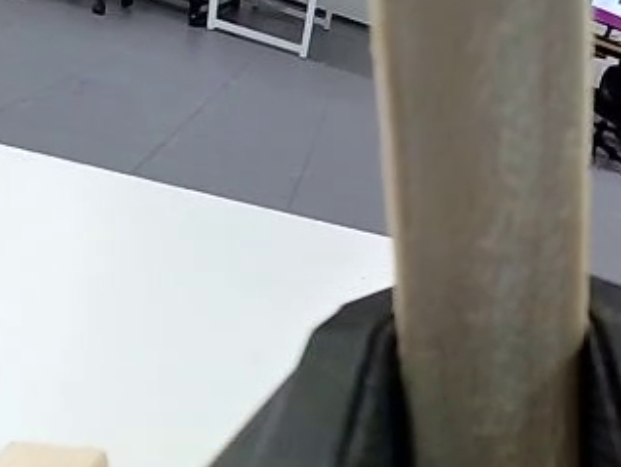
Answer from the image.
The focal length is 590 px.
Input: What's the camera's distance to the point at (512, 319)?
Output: Estimated at 6.4 centimetres.
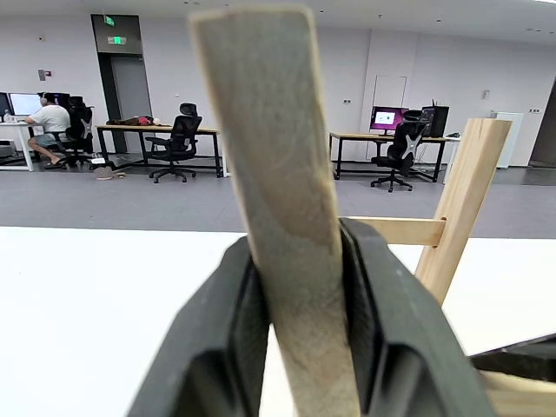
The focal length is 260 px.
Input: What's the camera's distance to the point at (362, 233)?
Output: Estimated at 7.5 centimetres.
